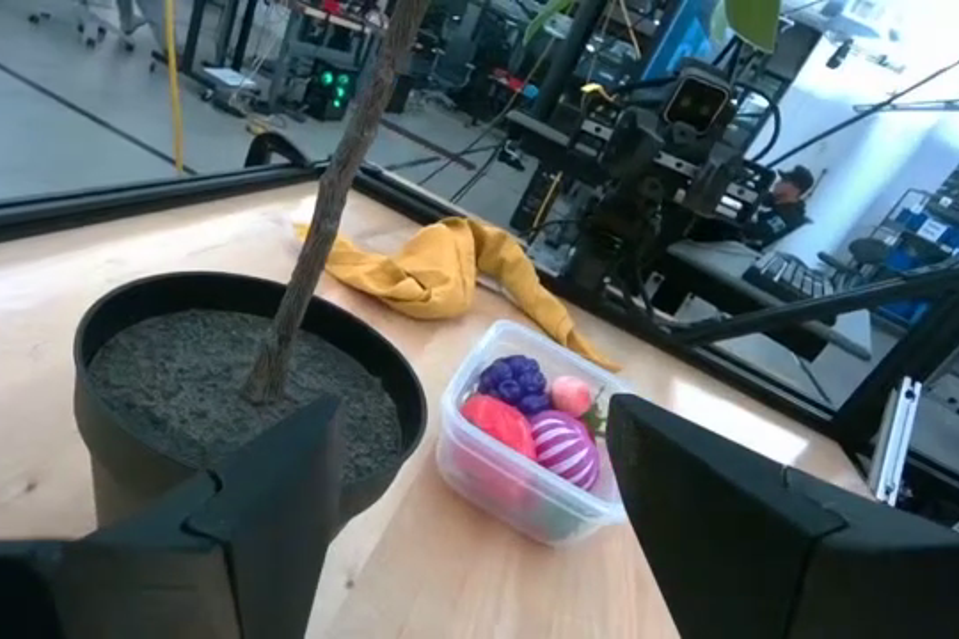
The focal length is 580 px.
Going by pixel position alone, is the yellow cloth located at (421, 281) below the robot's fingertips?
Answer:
Nope
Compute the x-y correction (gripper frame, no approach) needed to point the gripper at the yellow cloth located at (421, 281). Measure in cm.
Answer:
1.8 centimetres to the left, then 8.5 centimetres down
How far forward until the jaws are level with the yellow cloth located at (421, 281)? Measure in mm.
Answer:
Around 408 millimetres
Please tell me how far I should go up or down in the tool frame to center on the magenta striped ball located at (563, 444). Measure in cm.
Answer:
12.8 centimetres down
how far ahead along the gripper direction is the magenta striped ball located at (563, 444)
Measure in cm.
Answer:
Around 20.1 centimetres
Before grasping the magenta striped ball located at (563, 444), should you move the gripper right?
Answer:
Yep
